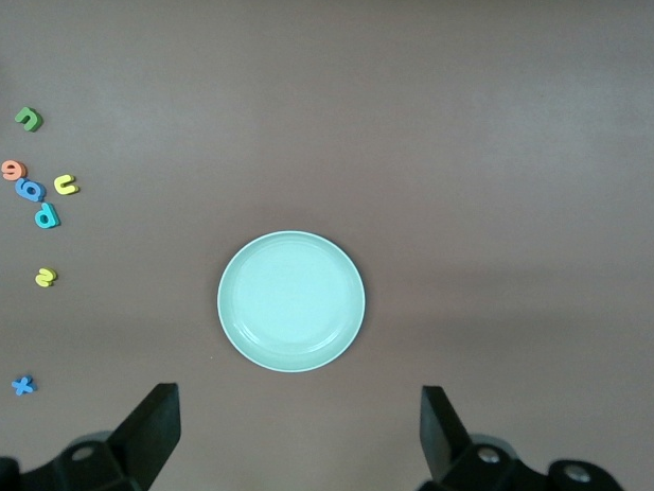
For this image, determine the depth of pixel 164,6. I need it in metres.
0.514 m
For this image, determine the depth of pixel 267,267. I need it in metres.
0.565 m
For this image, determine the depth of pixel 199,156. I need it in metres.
0.545 m
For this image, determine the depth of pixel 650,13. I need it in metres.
0.525 m
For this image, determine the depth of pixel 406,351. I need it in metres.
0.595 m
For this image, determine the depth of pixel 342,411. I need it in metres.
0.610 m
